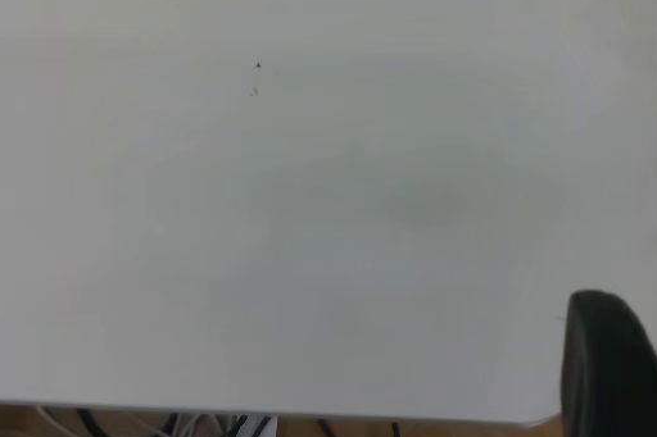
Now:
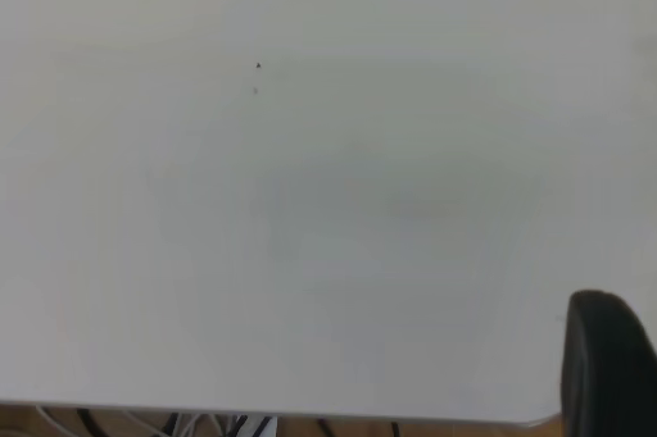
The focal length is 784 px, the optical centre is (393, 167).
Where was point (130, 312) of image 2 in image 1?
[129, 312]
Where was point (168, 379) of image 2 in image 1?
[167, 380]
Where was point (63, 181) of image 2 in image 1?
[62, 181]
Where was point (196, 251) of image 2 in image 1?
[195, 251]
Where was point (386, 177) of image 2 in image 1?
[386, 177]
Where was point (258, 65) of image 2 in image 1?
[258, 65]
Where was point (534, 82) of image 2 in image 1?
[534, 82]
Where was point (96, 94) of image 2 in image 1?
[95, 93]
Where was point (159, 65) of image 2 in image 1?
[158, 65]
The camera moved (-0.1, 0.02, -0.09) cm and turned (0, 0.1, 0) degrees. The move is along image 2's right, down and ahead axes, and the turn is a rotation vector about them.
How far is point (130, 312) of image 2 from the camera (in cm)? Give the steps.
In image 1: (129, 312)
Lens distortion: small
With the camera's turn undone = (129, 312) rotated by (0, -0.1, 0) degrees = (127, 312)
Parallax in x = 127 - 130 = -3 px, too small to triangulate
Depth by eye ≈ 46.1 cm
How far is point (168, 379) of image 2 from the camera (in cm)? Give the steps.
In image 1: (167, 380)
Lens distortion: small
With the camera's turn undone = (167, 380) rotated by (0, -0.1, 0) degrees = (166, 380)
Parallax in x = 166 - 168 = -2 px, too small to triangulate
Depth by eye ≈ 44.5 cm
